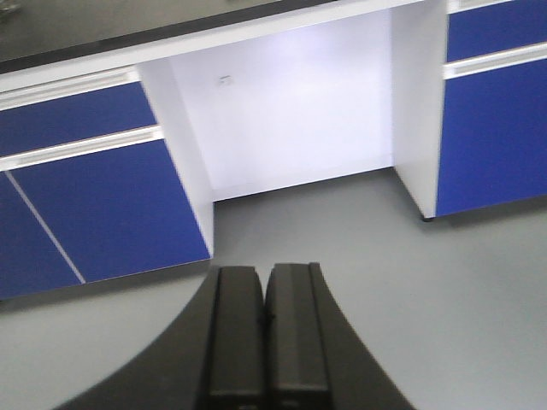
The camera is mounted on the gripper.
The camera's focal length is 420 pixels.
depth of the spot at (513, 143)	108.7 centimetres
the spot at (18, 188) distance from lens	103.1 centimetres
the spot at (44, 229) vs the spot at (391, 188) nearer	the spot at (44, 229)
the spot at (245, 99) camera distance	131.7 centimetres
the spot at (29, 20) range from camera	113.4 centimetres
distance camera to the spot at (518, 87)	99.3 centimetres
